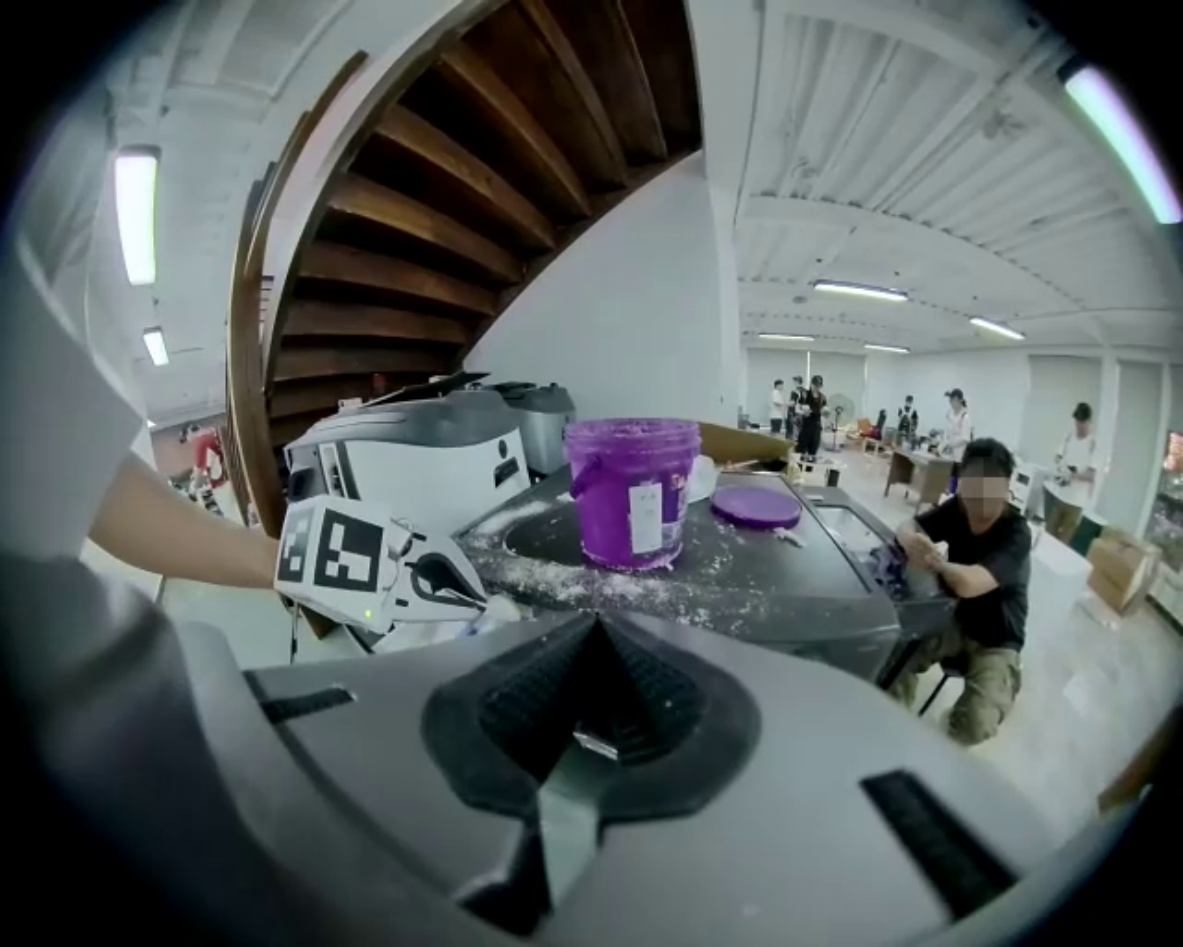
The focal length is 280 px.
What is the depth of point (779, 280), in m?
2.82
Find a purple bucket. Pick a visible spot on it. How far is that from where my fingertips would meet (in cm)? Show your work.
Where the fingertips would meet: at (581, 605), depth ≈ 10.7 cm
Purple bucket: at (631, 465), depth ≈ 27.6 cm
Forward = object depth - fingertip depth = 27.6 - 10.7 = 16.9 cm
Right of the fingertips ≈ 3.9 cm
Down from the fingertips ≈ -6.3 cm
Total distance = √(forward² + right² + down²) = √(16.9² + 3.9² + (-6.3)²) = 18.5 cm
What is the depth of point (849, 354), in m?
4.21
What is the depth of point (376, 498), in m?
0.54
